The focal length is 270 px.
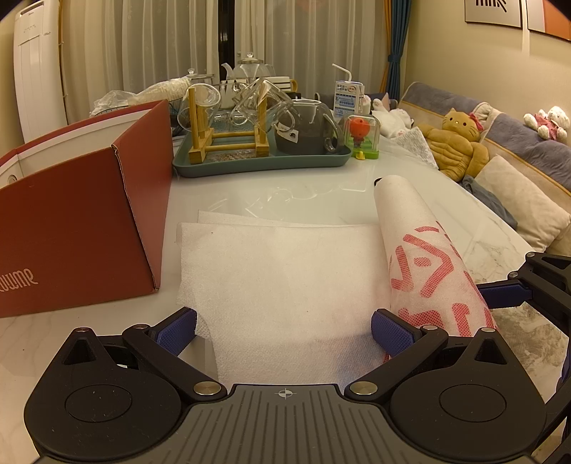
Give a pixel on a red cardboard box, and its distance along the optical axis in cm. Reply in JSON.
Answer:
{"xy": [82, 228], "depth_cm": 11.8}

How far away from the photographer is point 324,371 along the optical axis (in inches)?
4.73

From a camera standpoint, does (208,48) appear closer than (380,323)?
No

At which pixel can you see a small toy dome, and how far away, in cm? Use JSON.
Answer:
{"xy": [362, 137], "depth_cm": 38.3}

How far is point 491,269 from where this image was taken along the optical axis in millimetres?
189

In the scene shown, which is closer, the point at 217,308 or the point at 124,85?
the point at 217,308

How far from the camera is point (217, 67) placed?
157.6 cm

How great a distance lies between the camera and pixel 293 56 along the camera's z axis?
1628 mm

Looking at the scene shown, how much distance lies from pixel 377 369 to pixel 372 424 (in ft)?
0.074

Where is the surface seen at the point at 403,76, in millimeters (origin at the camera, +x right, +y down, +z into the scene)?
(1017, -1488, 1783)

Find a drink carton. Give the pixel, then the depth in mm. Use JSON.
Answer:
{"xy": [348, 96], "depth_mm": 444}

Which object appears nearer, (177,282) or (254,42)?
(177,282)

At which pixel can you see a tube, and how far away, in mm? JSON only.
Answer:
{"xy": [428, 257], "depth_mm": 138}

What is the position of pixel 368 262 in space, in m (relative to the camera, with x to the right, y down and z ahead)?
(0.058, 0.010, 0.182)

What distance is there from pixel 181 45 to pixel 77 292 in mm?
2094

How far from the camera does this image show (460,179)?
1.122 metres

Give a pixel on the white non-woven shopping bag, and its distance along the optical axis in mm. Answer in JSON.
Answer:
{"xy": [285, 278], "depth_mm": 153}

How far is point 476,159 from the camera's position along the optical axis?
1.027 meters

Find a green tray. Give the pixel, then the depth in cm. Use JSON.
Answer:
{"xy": [264, 160], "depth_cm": 31.6}

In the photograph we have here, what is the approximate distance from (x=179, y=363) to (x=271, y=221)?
0.175m

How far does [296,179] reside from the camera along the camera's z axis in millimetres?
309

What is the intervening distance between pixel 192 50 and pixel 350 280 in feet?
6.877

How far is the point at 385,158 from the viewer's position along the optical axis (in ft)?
1.296
